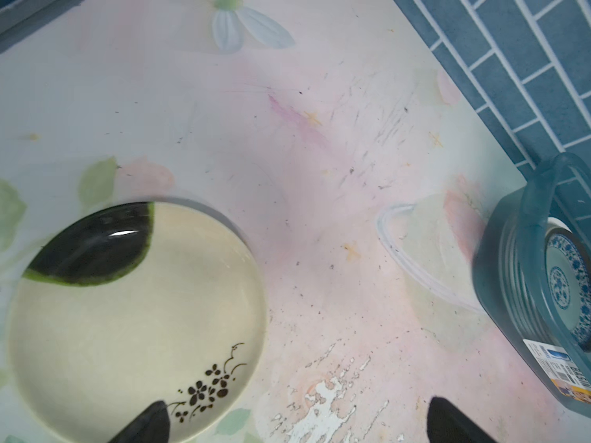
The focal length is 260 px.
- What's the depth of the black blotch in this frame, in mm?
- 177 mm
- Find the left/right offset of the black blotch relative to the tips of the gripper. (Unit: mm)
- 134 mm to the left
